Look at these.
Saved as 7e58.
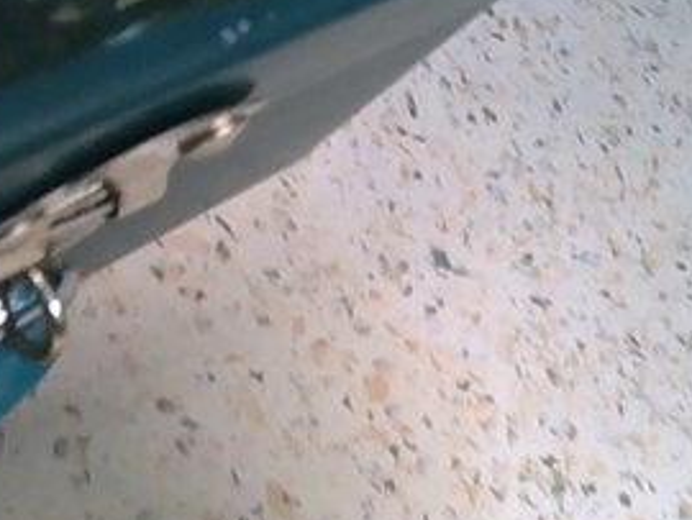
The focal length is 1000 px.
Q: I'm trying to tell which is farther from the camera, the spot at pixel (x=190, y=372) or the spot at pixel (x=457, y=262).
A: The spot at pixel (x=457, y=262)
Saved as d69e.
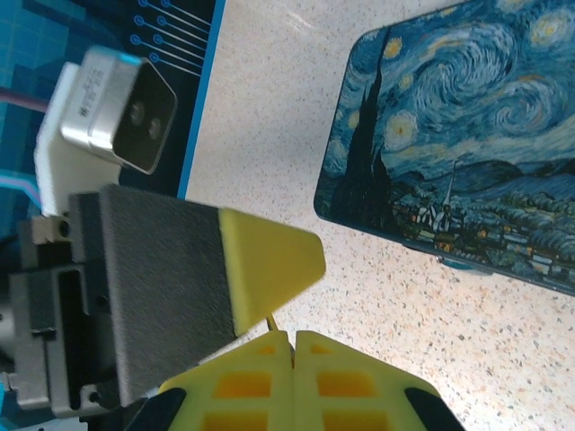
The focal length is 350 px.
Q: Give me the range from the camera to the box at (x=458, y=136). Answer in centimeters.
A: 16.9 centimeters
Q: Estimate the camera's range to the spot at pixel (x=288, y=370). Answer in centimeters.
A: 7.0 centimeters
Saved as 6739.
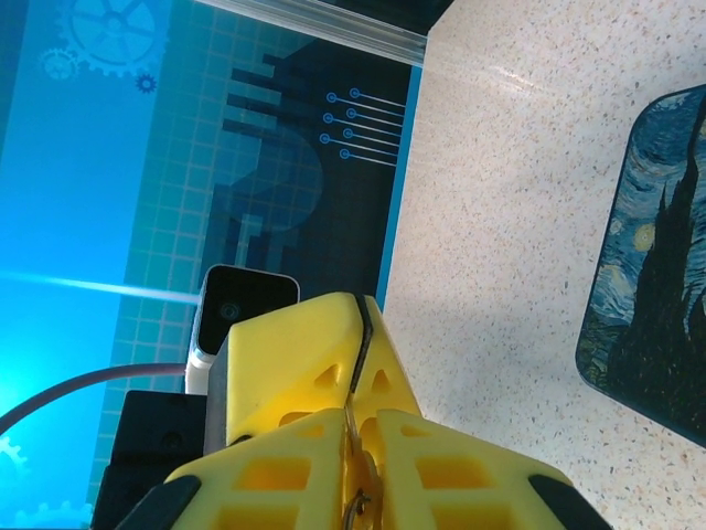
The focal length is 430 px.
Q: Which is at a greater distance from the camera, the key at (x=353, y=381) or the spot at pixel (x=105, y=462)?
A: The spot at pixel (x=105, y=462)
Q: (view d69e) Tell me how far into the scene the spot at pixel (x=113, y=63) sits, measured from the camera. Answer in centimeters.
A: 13.8 centimeters
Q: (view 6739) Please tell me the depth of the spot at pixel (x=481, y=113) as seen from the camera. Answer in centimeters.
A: 49.0 centimeters
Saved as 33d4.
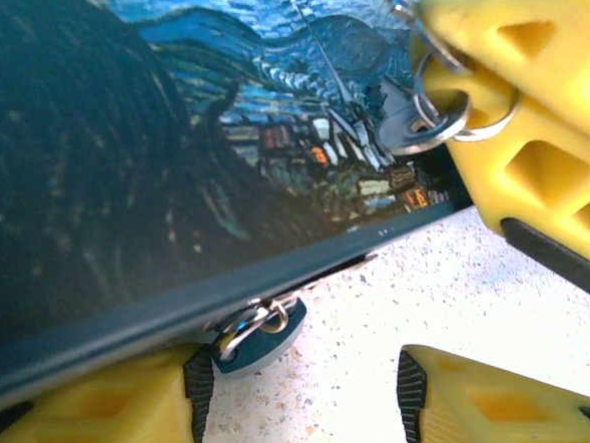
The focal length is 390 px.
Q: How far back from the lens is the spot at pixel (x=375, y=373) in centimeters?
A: 14.8 centimeters
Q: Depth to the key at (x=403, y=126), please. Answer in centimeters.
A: 6.6 centimeters
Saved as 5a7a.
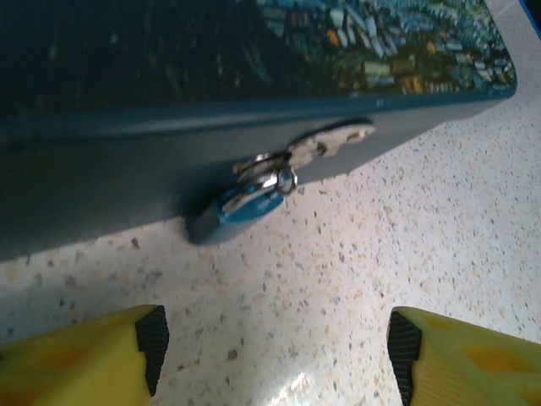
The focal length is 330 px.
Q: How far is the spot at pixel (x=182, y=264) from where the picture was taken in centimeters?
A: 10.9 centimeters
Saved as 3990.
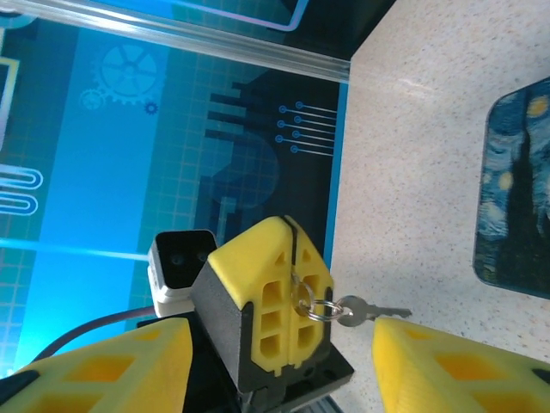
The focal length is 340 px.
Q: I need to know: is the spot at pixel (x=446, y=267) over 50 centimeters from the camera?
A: No
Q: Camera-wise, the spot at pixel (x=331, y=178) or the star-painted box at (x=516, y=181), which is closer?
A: The star-painted box at (x=516, y=181)
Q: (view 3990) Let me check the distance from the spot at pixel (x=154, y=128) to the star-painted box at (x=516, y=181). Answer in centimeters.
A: 69.6 centimeters
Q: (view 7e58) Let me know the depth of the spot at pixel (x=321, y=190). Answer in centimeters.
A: 15.4 centimeters
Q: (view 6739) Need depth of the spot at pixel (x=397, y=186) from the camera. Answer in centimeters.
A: 77.0 centimeters
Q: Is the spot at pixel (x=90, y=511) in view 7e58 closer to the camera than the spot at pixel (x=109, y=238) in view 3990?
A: Yes
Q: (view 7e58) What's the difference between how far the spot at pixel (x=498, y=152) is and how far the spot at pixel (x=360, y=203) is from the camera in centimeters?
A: 2.4 centimeters
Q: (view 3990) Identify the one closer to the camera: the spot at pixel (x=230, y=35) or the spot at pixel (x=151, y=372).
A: The spot at pixel (x=151, y=372)
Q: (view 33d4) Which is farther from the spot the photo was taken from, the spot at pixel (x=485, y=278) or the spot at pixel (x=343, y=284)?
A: The spot at pixel (x=485, y=278)
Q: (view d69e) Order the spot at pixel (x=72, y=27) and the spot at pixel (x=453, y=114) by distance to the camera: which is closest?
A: The spot at pixel (x=453, y=114)
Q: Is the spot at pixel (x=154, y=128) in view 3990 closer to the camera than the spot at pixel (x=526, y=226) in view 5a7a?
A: No
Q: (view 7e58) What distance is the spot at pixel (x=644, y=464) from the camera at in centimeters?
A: 17.3 centimeters
